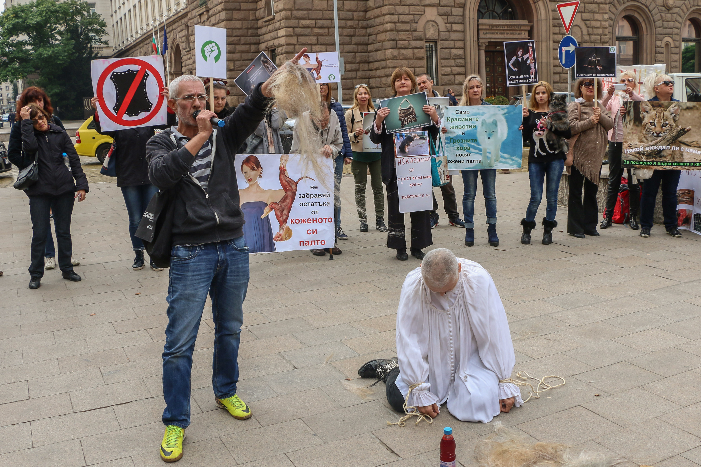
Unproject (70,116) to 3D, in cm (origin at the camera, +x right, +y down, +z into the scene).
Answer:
(-2634, -1096, 6643)

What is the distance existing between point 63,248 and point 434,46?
21.1 meters

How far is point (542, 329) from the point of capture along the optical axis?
5.62 metres

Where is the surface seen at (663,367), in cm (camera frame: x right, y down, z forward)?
(213, 91, 473)

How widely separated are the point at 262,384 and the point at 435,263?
1.78 metres

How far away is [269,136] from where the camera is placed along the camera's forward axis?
25.7ft

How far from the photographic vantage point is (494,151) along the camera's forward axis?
28.5ft

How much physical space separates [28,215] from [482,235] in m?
8.61

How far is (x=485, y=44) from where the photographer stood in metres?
28.8

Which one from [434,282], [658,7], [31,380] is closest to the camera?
[434,282]

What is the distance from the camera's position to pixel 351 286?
7.21 metres

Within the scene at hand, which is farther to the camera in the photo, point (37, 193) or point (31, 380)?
point (37, 193)

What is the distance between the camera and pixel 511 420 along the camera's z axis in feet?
13.3

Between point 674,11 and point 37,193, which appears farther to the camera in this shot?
point 674,11

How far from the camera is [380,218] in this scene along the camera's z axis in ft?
33.6

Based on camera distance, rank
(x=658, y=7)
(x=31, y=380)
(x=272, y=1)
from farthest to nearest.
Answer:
(x=658, y=7), (x=272, y=1), (x=31, y=380)

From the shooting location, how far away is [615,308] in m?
6.11

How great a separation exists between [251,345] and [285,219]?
8.20 feet

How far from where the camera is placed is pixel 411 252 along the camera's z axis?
8466 mm

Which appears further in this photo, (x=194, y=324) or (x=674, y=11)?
(x=674, y=11)

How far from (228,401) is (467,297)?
1.61 metres

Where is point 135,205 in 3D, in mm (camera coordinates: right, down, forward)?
(-2494, -323, 8183)

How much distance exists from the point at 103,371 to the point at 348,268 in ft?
11.4
